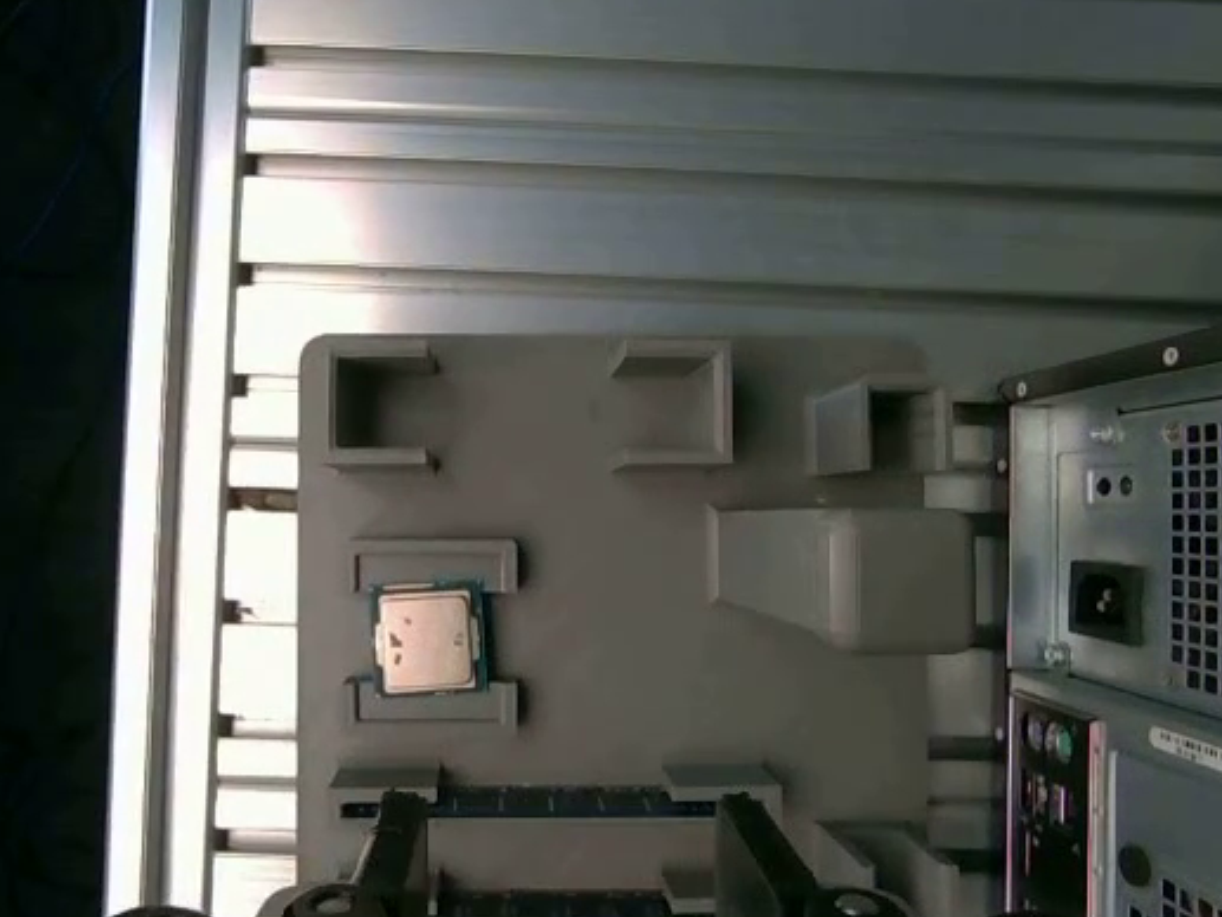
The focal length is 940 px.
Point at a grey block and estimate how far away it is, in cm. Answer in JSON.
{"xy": [875, 580], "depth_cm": 18.4}
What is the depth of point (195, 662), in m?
0.326
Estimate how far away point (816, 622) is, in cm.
19.9
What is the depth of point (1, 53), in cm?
114.8
